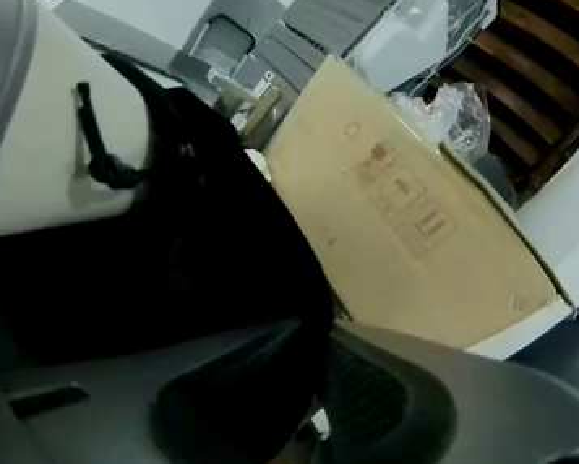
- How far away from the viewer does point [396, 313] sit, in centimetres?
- approximately 32.9 centimetres
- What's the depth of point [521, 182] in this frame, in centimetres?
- approximately 149.7 centimetres
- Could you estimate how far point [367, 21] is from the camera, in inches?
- approximately 23.1 inches
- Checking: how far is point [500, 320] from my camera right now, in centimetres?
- approximately 23.1 centimetres
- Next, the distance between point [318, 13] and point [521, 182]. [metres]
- approximately 2.036 metres
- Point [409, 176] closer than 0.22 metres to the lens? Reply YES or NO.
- NO
